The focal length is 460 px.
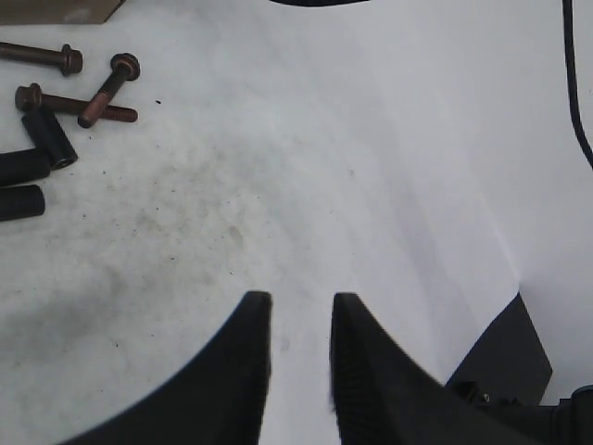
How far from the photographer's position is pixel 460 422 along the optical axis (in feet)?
0.21

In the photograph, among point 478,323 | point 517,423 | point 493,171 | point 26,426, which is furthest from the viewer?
point 493,171

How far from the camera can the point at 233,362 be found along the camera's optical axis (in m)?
0.08

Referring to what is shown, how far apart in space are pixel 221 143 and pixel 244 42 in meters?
0.12

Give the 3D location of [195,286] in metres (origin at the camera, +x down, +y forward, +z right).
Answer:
(0.059, 0.320, -0.071)

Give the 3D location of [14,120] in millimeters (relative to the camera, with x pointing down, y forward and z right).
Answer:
(-49, 272, -166)

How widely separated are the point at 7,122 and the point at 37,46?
0.194ft

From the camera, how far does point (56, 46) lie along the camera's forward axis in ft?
1.00

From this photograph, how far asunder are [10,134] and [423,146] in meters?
0.49

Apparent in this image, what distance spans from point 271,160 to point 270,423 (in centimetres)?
21.2

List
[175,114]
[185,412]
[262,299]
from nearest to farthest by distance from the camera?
[185,412]
[262,299]
[175,114]

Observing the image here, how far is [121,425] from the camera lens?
0.200 feet

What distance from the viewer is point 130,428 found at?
6.0 cm

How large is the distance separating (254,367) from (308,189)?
13.80 inches

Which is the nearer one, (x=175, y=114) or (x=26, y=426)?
(x=26, y=426)

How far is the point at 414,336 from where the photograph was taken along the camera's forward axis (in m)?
0.48

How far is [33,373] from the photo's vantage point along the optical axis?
0.24 metres

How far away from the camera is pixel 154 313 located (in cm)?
29.4

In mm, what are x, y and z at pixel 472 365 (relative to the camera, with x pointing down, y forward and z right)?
(190, 536, 203)

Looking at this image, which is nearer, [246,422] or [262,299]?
[246,422]

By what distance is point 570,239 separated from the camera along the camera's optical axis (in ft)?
2.11

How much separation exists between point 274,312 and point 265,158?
0.443 ft

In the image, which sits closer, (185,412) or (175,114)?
(185,412)
